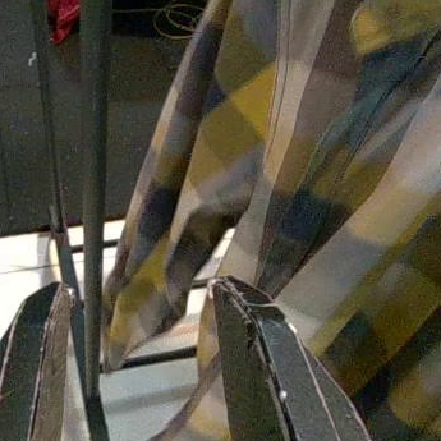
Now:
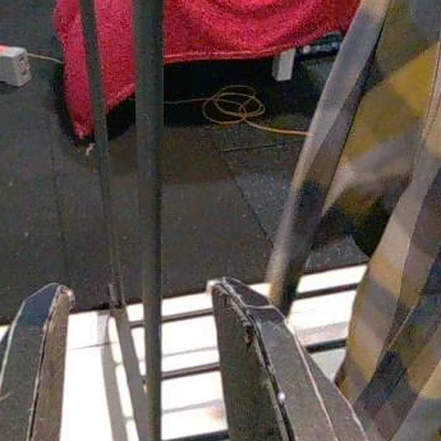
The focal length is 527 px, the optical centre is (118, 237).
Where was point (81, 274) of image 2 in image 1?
[21, 194]
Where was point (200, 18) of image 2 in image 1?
out of view
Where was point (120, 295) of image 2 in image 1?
[62, 218]
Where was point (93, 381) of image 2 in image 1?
hidden
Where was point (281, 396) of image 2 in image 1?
on the gripper
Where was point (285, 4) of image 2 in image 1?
out of view
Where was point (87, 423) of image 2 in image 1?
hidden
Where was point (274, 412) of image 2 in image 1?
on the gripper
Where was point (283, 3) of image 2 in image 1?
out of view
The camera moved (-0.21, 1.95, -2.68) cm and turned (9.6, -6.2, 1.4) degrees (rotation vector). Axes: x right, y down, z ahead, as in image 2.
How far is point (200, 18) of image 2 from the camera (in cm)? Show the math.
Match in image 1: out of view, so can't triangulate
Depth by eye ≈ 127.9 cm
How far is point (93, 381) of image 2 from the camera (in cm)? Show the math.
Match in image 1: hidden, so can't triangulate
Depth by eye ≈ 93.3 cm
